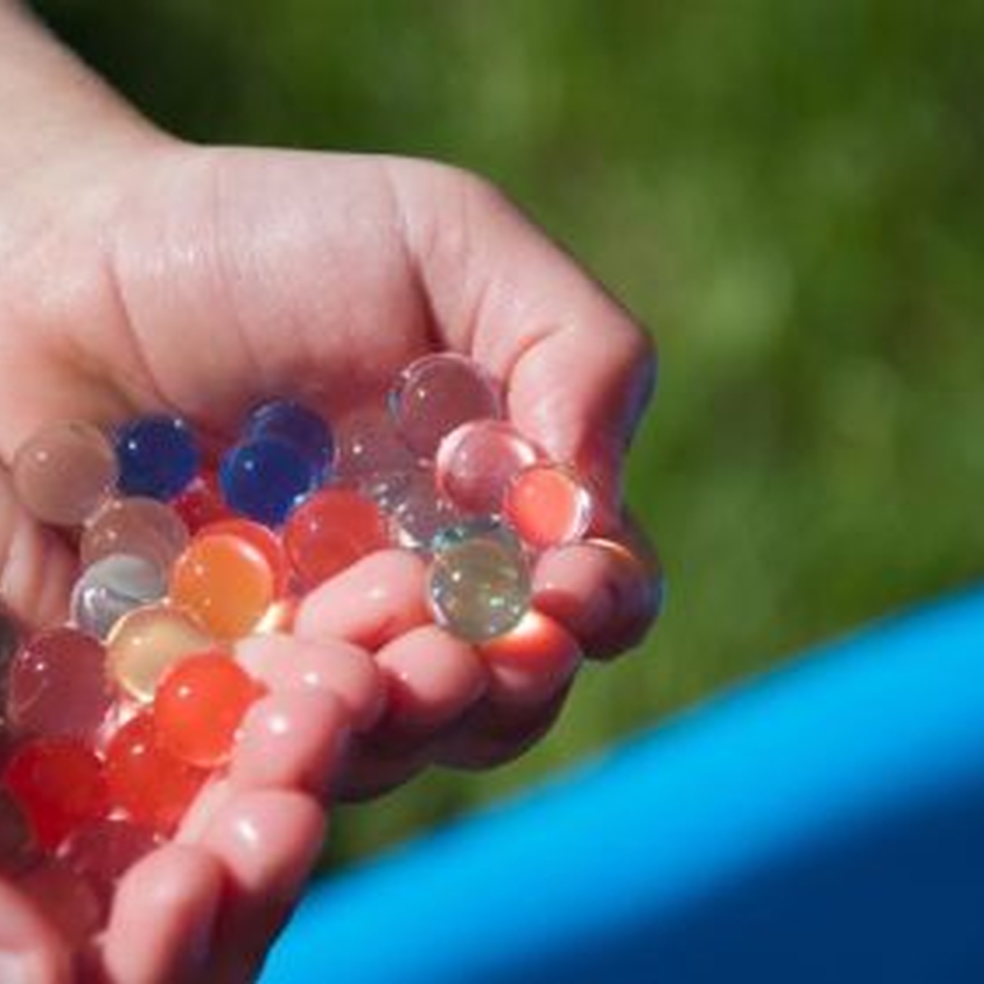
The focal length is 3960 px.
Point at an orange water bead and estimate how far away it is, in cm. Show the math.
Pixel: (148, 775)
Edge pixels: (124, 726), (176, 824)
Span in pixels = √((176 - 124)² + (824 - 726)²) = 111 px
Real span ≈ 1.4 cm
Distance = focal length × real span / span in pixels = 3960 × 1.4 / 111 = 49.9 cm
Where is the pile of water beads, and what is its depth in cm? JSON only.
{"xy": [190, 593], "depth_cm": 52.3}
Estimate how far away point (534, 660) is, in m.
0.483
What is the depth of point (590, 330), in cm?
51.1
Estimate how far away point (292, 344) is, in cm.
53.3
